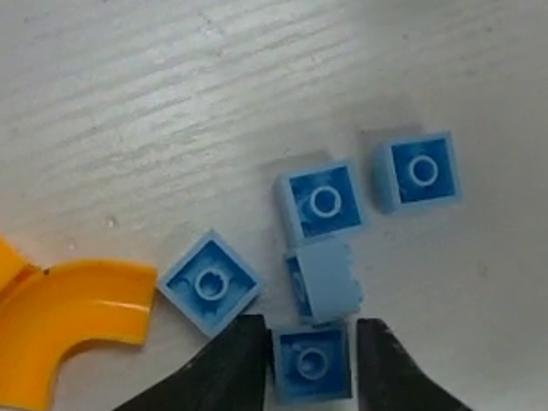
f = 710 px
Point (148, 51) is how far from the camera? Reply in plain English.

The camera sees point (148, 51) at a depth of 16.0 cm.

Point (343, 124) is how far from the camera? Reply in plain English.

The camera sees point (343, 124) at a depth of 16.4 cm.

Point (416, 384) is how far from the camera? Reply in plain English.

The camera sees point (416, 384) at a depth of 10.2 cm.

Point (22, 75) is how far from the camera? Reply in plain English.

The camera sees point (22, 75) at a depth of 15.5 cm.

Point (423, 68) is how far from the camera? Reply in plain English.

The camera sees point (423, 68) at a depth of 16.9 cm.

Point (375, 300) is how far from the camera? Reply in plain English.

The camera sees point (375, 300) at a depth of 15.9 cm.

